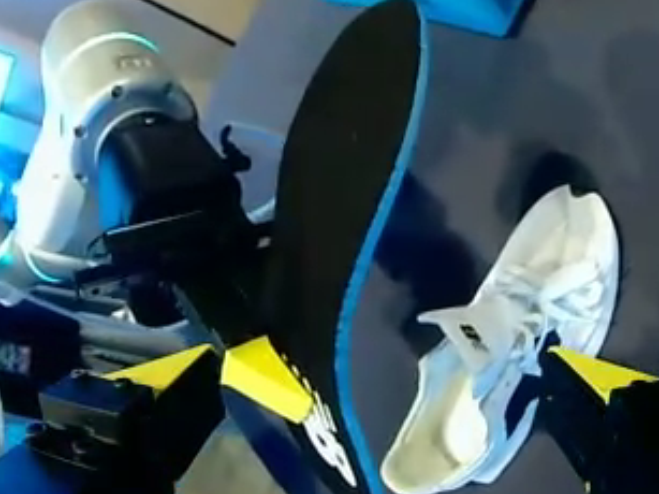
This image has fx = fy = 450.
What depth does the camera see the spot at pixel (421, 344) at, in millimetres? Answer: 458 millimetres.
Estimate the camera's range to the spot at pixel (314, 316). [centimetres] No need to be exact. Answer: 16 centimetres.
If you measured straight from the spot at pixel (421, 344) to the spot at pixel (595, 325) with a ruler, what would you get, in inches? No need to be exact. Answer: 7 inches.
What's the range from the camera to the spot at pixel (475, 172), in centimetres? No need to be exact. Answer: 44 centimetres.
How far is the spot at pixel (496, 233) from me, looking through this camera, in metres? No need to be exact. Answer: 0.42 metres.
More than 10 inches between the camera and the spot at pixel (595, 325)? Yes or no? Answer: Yes.
